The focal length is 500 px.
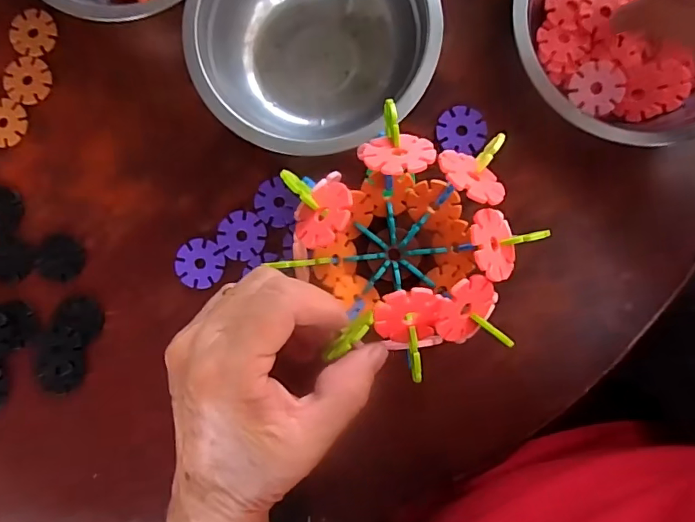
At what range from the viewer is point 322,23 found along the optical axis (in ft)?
1.063

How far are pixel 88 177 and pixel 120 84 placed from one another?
0.214 feet

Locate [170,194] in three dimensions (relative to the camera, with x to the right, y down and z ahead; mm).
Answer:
(-115, -44, 323)

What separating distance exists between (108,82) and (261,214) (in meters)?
0.136

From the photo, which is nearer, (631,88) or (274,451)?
(274,451)

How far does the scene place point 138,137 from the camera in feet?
1.072

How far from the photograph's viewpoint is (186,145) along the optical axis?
32.3 cm

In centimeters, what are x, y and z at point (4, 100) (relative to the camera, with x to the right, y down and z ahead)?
(-22.7, -10.6, 32.8)

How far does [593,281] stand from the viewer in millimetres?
317

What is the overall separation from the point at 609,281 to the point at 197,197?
26.9cm

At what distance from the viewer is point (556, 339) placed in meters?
0.314

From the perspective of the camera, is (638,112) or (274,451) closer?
(274,451)

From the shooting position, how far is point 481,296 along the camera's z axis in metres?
0.223

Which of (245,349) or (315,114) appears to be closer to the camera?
(245,349)

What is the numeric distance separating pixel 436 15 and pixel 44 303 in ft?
0.983

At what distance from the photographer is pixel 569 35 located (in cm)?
30.7

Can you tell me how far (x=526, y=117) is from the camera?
32.3cm

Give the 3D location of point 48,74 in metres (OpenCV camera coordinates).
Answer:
(-0.199, -0.124, 0.330)

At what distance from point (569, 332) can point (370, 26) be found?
0.771 feet

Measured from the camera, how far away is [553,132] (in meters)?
0.324

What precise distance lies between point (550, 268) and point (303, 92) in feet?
0.646
